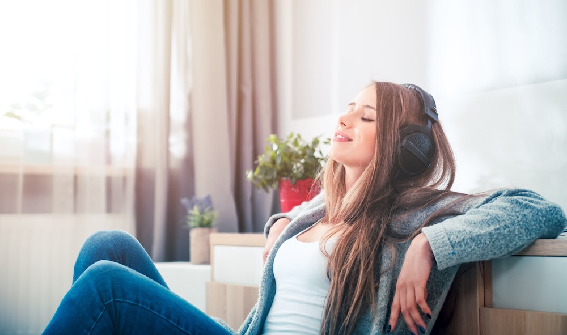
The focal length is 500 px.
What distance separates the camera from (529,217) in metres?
0.79

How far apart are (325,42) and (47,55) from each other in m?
1.06

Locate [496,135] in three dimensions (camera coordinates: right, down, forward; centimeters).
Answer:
(62, -9, 145)

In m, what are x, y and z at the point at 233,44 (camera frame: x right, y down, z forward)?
(-0.23, -0.55, 2.26)

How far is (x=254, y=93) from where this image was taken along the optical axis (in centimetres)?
233

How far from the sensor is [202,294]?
1725 mm

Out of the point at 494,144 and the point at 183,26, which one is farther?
the point at 183,26

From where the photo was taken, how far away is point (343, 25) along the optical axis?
1988mm

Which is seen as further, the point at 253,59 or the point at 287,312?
the point at 253,59

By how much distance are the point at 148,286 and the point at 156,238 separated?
1260 millimetres

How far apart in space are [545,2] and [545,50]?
13cm

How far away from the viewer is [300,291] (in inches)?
37.1

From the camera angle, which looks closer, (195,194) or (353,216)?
(353,216)

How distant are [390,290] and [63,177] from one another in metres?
1.35

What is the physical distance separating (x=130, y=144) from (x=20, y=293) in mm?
654

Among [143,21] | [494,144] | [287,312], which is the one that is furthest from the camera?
[143,21]

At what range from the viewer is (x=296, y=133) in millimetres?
2219

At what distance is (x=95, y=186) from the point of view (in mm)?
1867

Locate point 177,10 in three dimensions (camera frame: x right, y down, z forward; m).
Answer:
(-0.45, -0.66, 2.13)

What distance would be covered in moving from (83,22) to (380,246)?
1.51m

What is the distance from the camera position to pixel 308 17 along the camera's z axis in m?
2.17

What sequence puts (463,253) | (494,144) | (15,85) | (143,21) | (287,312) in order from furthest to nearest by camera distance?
(143,21) > (15,85) > (494,144) > (287,312) > (463,253)

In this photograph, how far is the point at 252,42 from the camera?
2342 millimetres
